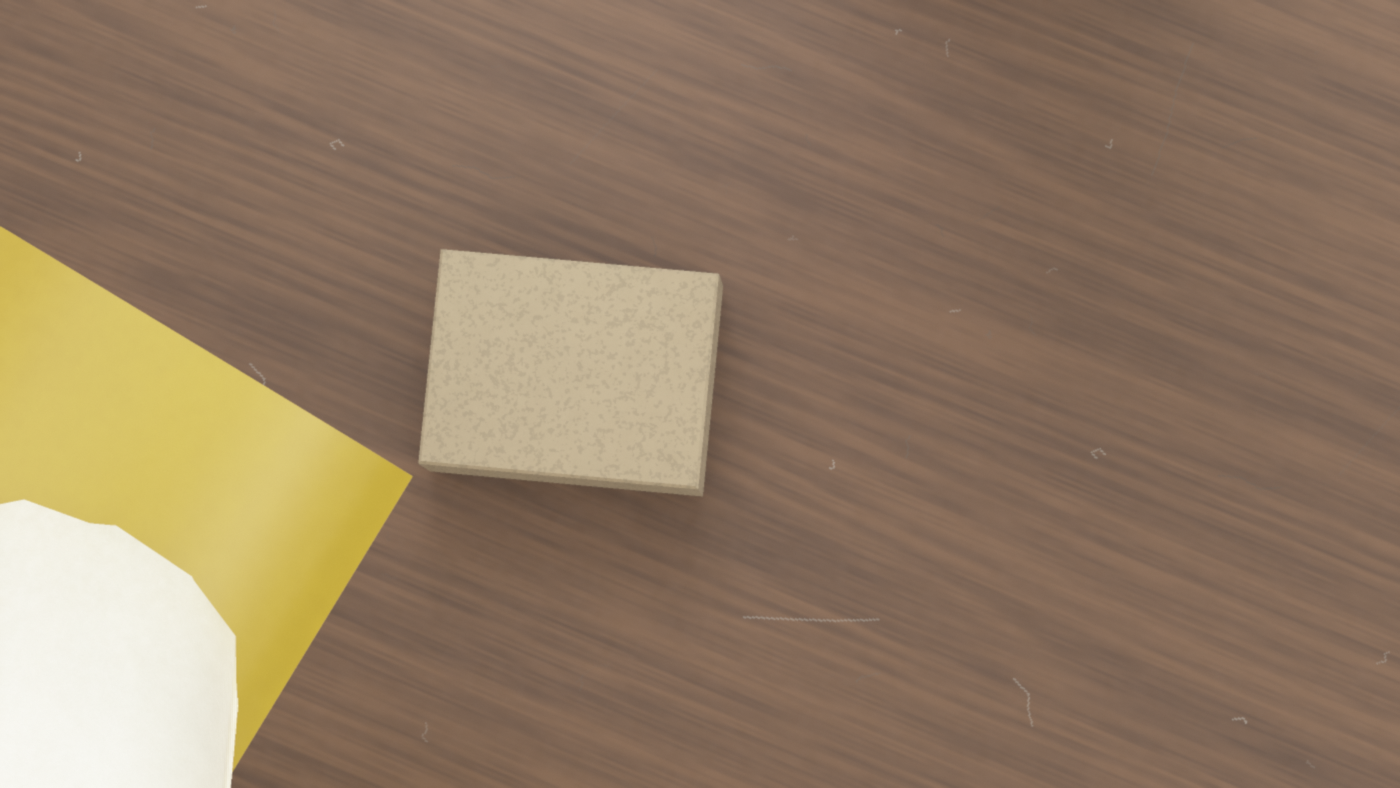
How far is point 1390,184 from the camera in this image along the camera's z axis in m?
0.999

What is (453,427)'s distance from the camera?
978 millimetres

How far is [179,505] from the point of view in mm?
706

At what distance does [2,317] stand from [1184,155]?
1.318 ft

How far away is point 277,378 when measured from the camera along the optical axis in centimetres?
100.9

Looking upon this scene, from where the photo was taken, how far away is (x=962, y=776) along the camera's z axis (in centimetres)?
98.8

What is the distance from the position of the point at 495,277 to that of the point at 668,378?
5.5 centimetres

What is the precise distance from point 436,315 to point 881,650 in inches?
6.03

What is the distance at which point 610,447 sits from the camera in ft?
3.201

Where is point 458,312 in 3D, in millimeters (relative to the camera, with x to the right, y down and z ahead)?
(-66, -22, 982)

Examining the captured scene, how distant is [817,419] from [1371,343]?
0.154m

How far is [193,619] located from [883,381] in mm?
339

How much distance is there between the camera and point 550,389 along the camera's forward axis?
0.978 metres

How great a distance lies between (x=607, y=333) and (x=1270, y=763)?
0.708 ft

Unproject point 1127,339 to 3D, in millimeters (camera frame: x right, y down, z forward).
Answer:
(118, -15, 998)

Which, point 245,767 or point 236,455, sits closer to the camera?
point 236,455

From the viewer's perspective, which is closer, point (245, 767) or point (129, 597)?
point (129, 597)

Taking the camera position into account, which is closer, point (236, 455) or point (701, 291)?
point (236, 455)

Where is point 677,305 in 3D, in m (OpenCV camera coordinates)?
(-0.006, -0.024, 0.979)

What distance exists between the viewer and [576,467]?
0.976 m

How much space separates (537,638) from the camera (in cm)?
99.8
